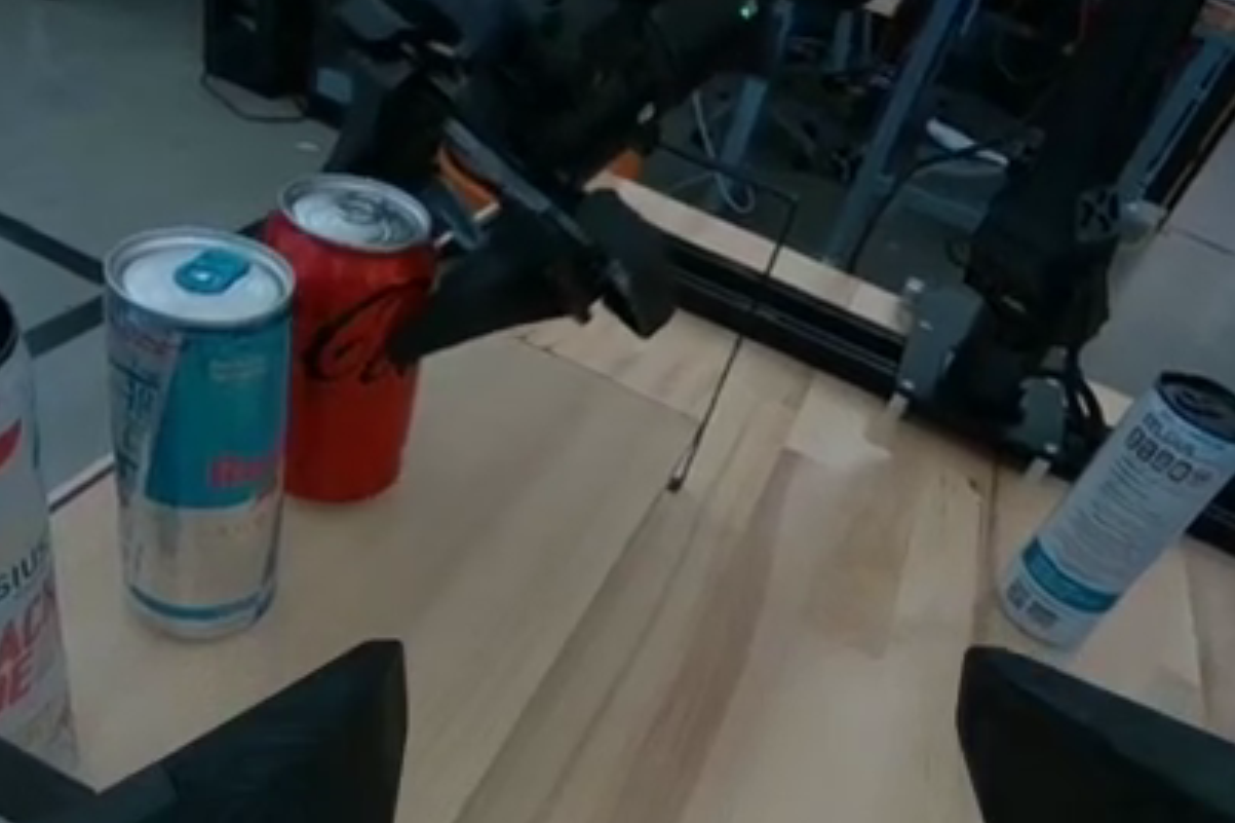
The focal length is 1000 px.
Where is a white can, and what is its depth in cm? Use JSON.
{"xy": [1178, 451], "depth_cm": 47.3}
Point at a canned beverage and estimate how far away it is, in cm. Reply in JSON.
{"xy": [198, 285], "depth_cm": 28.6}
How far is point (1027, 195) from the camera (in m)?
0.622
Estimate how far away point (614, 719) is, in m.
0.443
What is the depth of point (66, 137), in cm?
241.1
